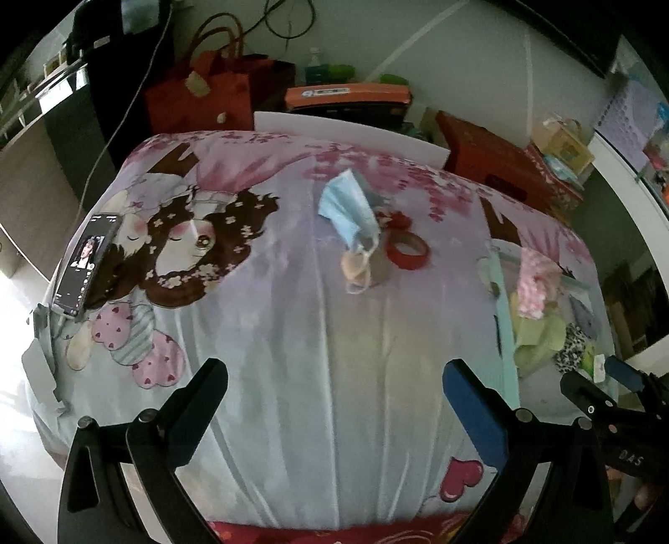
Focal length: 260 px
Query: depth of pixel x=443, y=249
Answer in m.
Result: 0.332 m
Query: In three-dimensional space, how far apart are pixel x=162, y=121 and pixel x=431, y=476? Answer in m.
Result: 0.794 m
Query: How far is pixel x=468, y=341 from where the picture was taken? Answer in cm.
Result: 26.5 cm
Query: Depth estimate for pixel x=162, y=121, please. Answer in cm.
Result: 41.1 cm
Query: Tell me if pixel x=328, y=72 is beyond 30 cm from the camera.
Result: yes
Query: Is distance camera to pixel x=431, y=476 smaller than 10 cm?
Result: no
